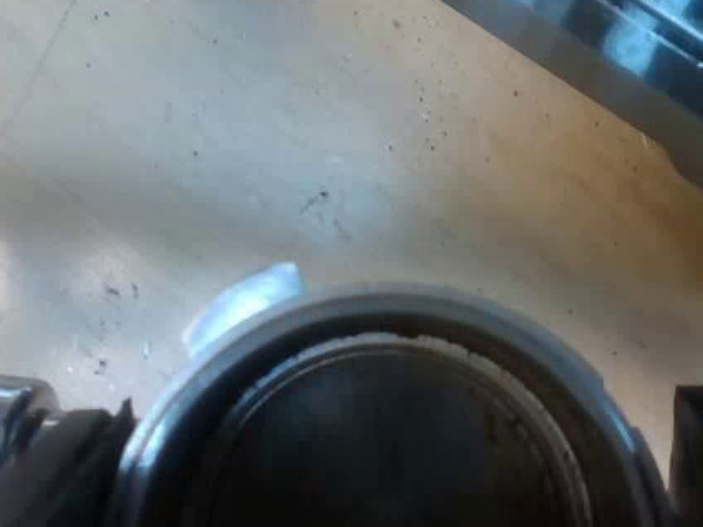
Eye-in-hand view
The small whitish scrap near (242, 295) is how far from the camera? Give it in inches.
Estimated at 12in.

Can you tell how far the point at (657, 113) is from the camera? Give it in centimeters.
Its depth is about 26cm.

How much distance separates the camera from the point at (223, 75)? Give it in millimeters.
About 305mm from the camera.

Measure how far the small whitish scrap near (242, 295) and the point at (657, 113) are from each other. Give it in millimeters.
Looks like 132mm.

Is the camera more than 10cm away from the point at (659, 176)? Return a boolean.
True

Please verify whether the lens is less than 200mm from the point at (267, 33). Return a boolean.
False

